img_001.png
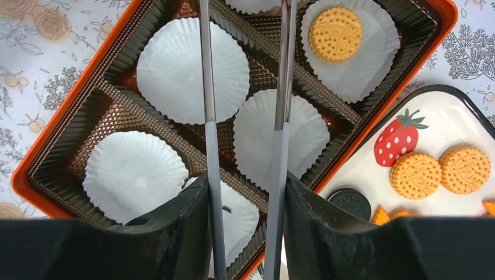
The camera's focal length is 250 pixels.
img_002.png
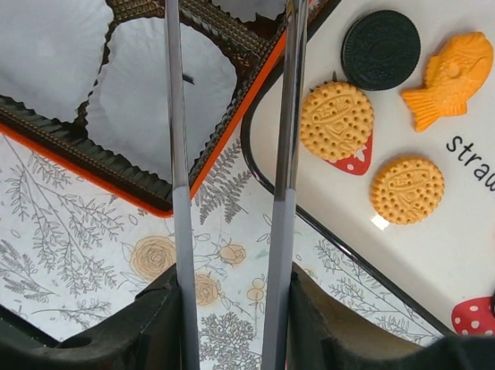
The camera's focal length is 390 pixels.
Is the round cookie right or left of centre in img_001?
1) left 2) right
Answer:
2
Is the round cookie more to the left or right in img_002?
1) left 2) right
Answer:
2
